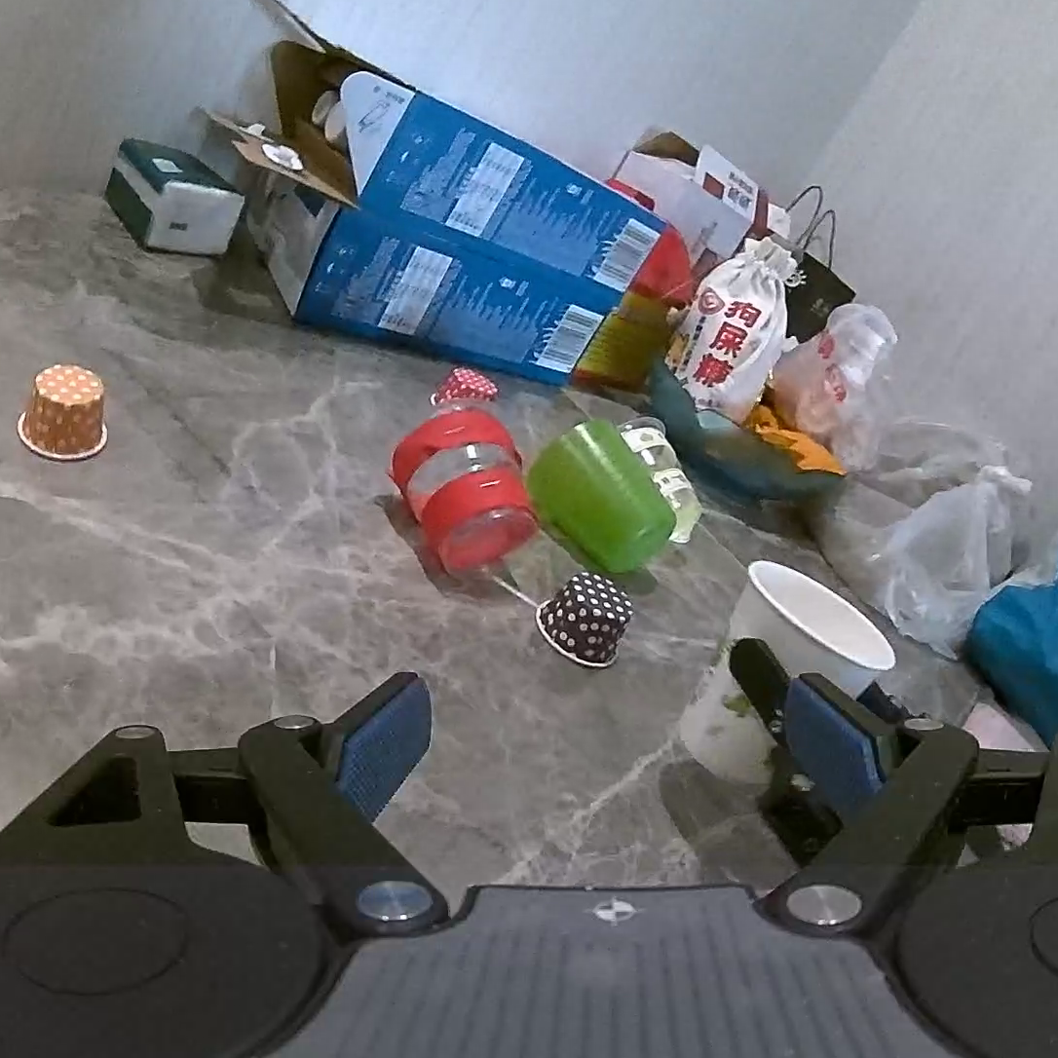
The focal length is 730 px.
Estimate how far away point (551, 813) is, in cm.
27.7
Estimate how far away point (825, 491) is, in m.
0.746
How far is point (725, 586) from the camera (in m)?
0.551
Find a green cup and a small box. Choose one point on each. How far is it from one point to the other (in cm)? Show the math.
Green cup: pixel (587, 481), depth ≈ 45.2 cm
Small box: pixel (166, 195), depth ≈ 46.8 cm
Offset across the image ≈ 42.2 cm
Depth offset = 46.8 − 45.2 = 1.6 cm
Distance = √(offset across the image² + depth offset²) = √(42.2² + 1.6²) = 42.2 cm
